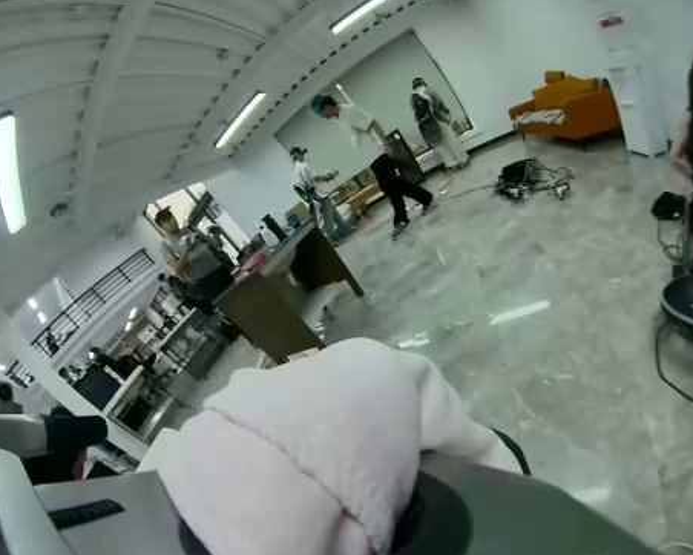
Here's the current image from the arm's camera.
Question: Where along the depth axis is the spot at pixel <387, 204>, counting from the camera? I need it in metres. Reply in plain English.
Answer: In camera coordinates, the spot at pixel <387, 204> has a depth of 4.22m.

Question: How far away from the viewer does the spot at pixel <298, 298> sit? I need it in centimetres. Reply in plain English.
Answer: Along the camera's viewing axis, the spot at pixel <298, 298> is 166cm out.

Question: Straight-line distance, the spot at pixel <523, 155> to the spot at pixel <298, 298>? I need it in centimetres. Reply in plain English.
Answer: The distance from the spot at pixel <523, 155> to the spot at pixel <298, 298> is 317cm.

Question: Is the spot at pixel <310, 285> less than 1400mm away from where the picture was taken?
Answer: No

